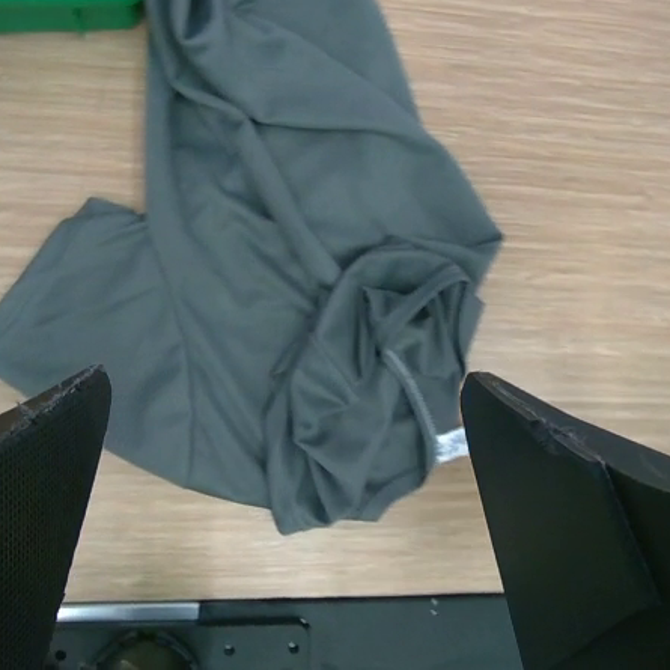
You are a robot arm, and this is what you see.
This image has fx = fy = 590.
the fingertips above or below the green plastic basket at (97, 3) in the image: below
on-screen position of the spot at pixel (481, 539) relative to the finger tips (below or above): below
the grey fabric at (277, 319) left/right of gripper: left
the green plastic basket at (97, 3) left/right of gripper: left
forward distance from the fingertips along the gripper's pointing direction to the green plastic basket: 0.279 m
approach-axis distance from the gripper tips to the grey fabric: 0.166 m
